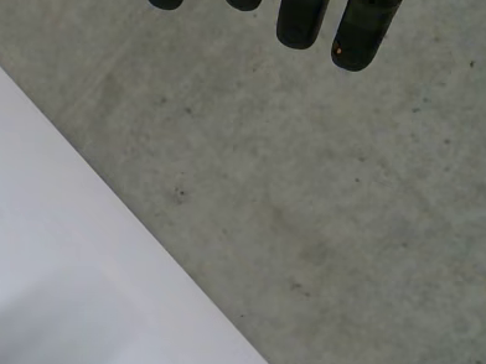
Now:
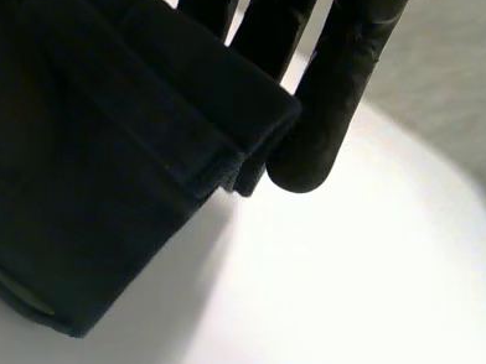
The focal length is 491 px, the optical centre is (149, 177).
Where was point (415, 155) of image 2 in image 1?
out of view
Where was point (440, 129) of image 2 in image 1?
out of view
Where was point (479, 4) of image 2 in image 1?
[376, 314]
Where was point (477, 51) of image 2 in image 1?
[373, 353]
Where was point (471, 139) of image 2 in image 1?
out of view
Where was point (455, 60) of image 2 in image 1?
[354, 355]
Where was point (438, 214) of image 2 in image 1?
out of view
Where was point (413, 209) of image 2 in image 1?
out of view
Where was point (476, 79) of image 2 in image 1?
out of view
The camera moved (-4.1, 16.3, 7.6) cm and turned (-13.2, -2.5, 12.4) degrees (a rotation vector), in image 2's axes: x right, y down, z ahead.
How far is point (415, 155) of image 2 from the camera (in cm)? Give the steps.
Match in image 1: out of view, so can't triangulate
Estimated depth ≈ 58.2 cm
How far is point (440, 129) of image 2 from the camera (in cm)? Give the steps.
Match in image 1: out of view, so can't triangulate
Estimated depth ≈ 62.7 cm
